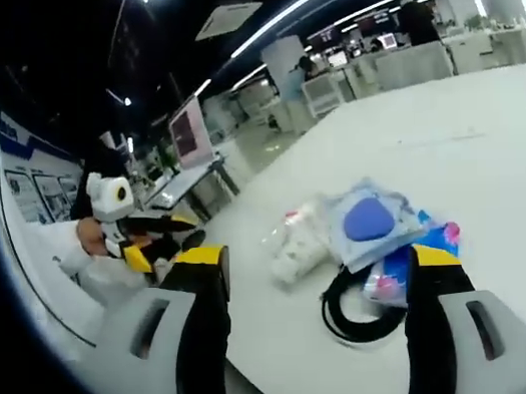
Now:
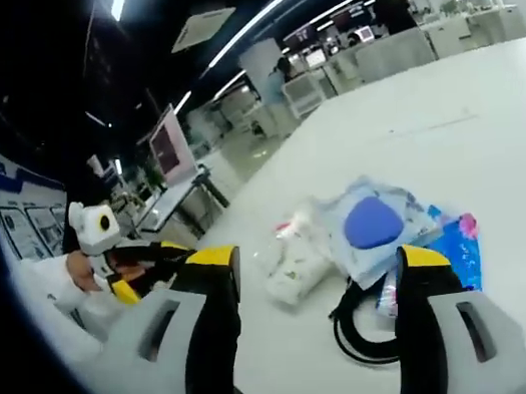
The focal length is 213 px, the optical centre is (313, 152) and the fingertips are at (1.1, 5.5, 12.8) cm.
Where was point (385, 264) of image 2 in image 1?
[372, 255]
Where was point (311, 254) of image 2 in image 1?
[312, 240]
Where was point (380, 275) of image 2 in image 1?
[367, 263]
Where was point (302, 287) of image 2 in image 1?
[299, 267]
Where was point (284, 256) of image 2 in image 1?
[287, 239]
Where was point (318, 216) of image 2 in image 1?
[322, 209]
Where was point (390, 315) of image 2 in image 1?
[372, 298]
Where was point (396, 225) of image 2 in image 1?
[389, 224]
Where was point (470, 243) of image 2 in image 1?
[451, 248]
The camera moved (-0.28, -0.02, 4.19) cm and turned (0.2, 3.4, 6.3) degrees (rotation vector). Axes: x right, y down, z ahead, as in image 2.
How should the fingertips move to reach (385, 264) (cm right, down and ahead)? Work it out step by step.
Match in image 1: (372, 255)
Lens distortion: too large to triangulate
Depth ≈ 19.1 cm
Right of the camera ≈ 7.4 cm
Down from the camera ≈ 11.7 cm
Offset = (right, down, depth) - fingertips = (7.4, 11.7, 19.1) - (1.1, 5.5, 12.8) = (6.3, 6.2, 6.3) cm
Would closing now pinch that exact spot? no
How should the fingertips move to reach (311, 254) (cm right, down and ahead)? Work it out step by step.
Match in image 1: (312, 240)
Lens distortion: too large to triangulate
Depth ≈ 24.2 cm
Right of the camera ≈ -0.3 cm
Down from the camera ≈ 12.6 cm
Offset = (right, down, depth) - fingertips = (-0.3, 12.6, 24.2) - (1.1, 5.5, 12.8) = (-1.4, 7.1, 11.4) cm
Would closing now pinch that exact spot? no
